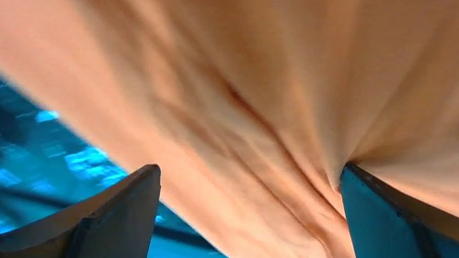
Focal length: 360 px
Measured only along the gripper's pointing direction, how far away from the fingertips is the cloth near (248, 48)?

1.0 cm

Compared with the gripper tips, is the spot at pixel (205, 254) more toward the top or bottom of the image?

bottom

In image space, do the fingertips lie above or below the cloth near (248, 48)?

below

